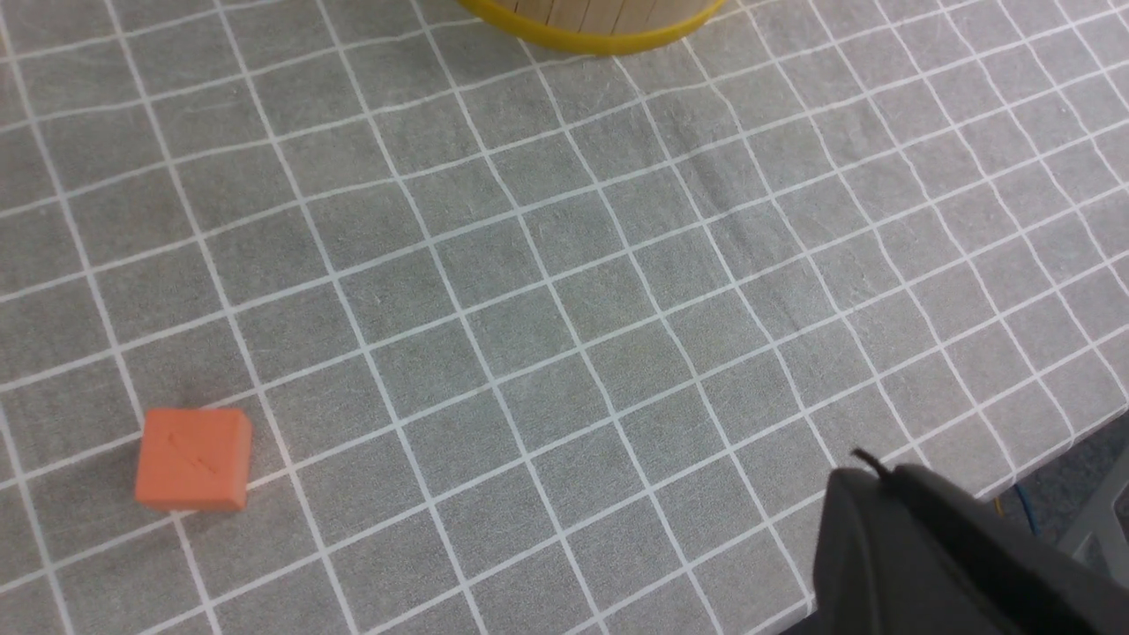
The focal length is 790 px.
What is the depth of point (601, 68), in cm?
45.7
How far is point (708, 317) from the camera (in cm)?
42.1
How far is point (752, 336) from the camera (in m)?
0.424
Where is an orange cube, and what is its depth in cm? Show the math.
Location: (194, 464)
Opposite edges: (193, 410), (193, 509)
Apparent span = 509 - 410 = 99 px
Physical span ≈ 3.8 cm
Depth = focal length × physical span / apparent span = 790 × 3.8 / 99 = 30.3 cm
